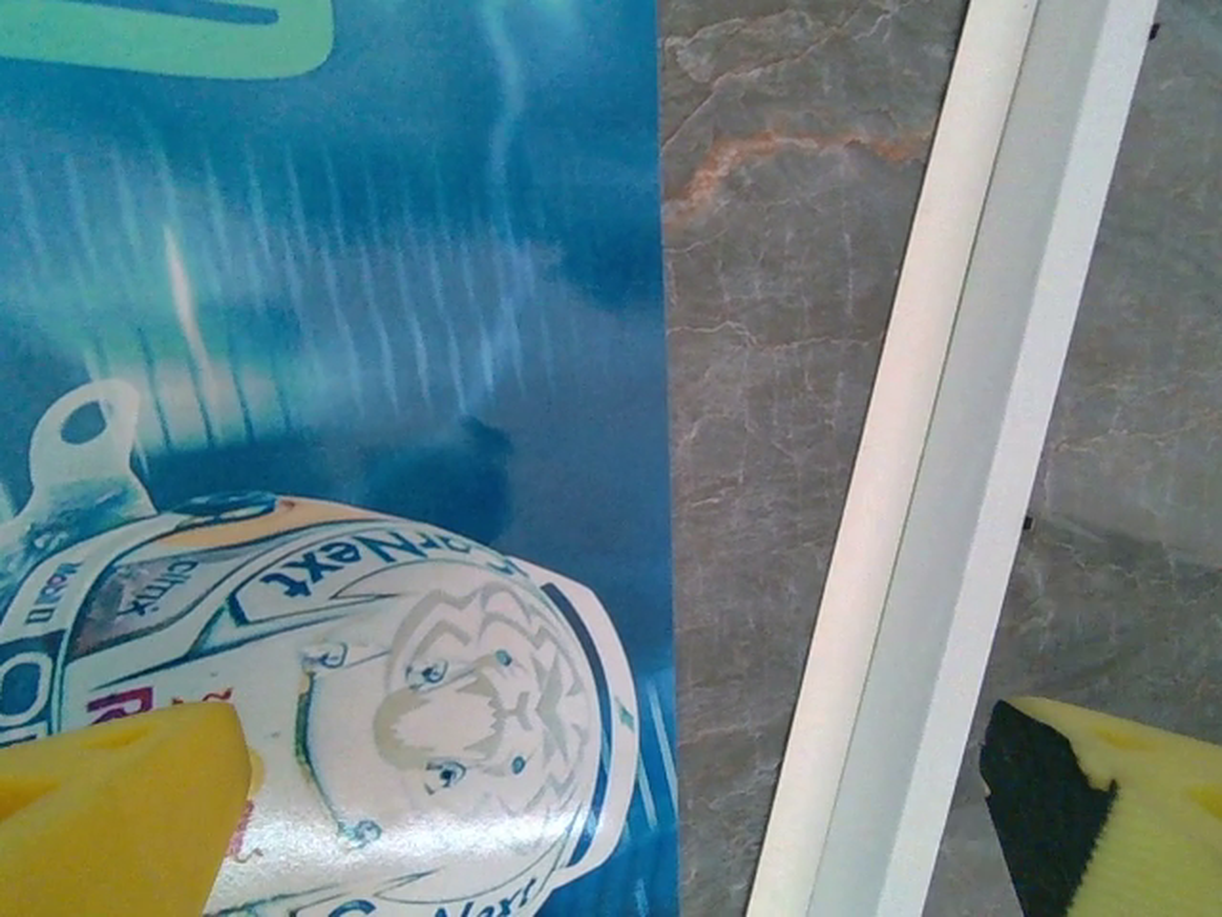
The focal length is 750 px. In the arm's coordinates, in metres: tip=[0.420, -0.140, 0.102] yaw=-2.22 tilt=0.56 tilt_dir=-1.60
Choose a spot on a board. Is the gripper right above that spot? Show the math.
Board: at (337, 467)
Spot straight below the gripper: (441, 569)
Offset right in the picture ≈ -0.022 m
Offset up in the picture ≈ 0.025 m
Picture right, in the arm's axes = (cos(yaw), sin(yaw)) = (cos(-2.22), sin(-2.22)) = (-0.605, -0.797)
Picture up, in the arm's axes = (-sin(yaw), cos(yaw)) = (0.797, -0.605)
Move = offset right · picture right + offset up · picture up = -0.022 · (-0.605, -0.797) + 0.025 · (0.797, -0.605) = (0.033, 0.002) m
Goal = tip + move = (0.420, -0.140) + (0.033, 0.002) = (0.453, -0.138) m
Distance to move = √(0.033² + 0.002²) = 0.033 m
Lined up (within 0.02 m)? 0.033 ≥ 0.02, so no
